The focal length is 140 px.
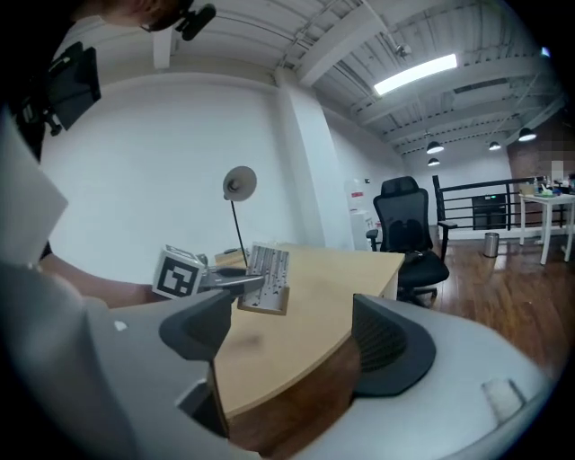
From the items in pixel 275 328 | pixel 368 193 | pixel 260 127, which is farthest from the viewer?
pixel 368 193

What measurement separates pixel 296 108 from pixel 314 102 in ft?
1.314

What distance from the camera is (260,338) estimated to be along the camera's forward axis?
25.9cm

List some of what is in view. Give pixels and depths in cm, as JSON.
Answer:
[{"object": "table", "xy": [305, 323], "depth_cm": 28.1}, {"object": "stand", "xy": [262, 286], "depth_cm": 21.5}]

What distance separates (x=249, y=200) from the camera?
1.127 m

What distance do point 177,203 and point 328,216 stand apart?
129.1 cm

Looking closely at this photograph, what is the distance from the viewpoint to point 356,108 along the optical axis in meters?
2.056

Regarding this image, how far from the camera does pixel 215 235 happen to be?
37.84 inches

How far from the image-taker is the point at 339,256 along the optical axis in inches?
26.11

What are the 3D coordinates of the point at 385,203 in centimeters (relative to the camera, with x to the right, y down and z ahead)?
(89.6, -23.1, 110.0)

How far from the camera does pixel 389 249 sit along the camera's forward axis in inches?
42.72

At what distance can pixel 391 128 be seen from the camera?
2669mm

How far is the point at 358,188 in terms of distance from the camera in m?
1.693

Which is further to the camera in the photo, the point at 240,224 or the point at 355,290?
the point at 240,224

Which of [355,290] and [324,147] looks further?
[324,147]

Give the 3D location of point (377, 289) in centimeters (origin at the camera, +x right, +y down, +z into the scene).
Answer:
(25.1, 17.5, 32.8)

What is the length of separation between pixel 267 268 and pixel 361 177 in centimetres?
267.7

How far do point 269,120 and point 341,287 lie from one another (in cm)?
165.1
